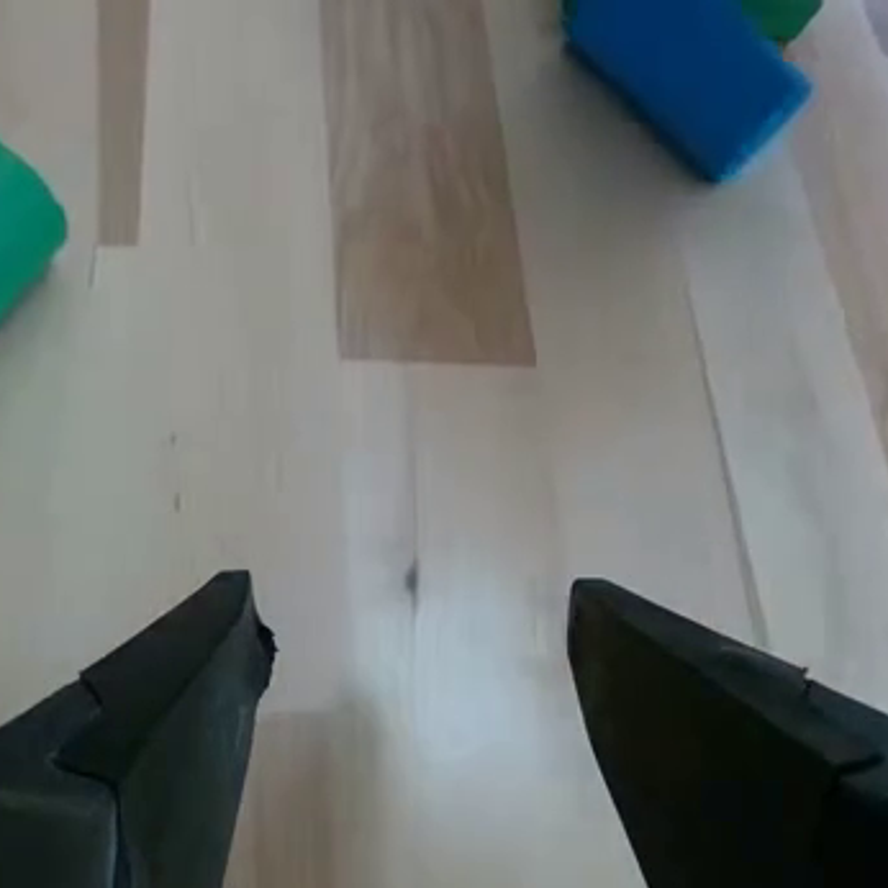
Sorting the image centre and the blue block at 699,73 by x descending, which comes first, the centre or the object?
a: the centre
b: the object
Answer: b
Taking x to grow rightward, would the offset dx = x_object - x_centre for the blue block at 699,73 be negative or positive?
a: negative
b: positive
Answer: b
